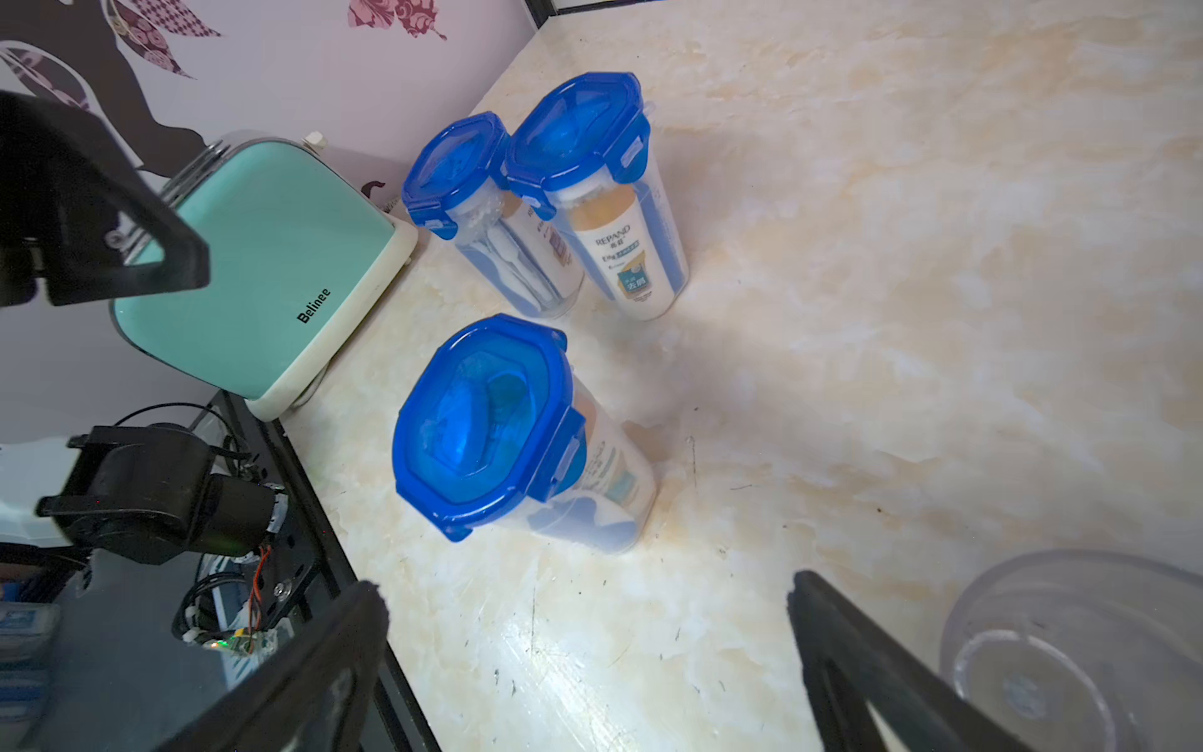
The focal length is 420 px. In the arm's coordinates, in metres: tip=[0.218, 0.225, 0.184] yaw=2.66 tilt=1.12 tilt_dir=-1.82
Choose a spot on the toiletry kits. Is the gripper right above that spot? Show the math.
Toiletry kits: at (619, 254)
Where the gripper would land: (727, 645)
Error right in the image: about -0.018 m
Error up in the image: about 0.198 m
Image right, in the arm's axes = (cos(yaw), sin(yaw)) = (cos(2.66), sin(2.66)) = (-0.886, 0.463)
Image up, in the arm's axes = (-sin(yaw), cos(yaw)) = (-0.463, -0.886)
Move = error right * image right + error up * image up = -0.018 * (-0.886, 0.463) + 0.198 * (-0.463, -0.886) = (-0.076, -0.184) m
New position = tip + move = (0.218, 0.225) + (-0.076, -0.184) = (0.142, 0.041) m
Length of the move = sqrt((-0.076)^2 + (-0.184)^2) = 0.199 m
Lined up (within 0.02 m)? 0.199 >= 0.02, so no
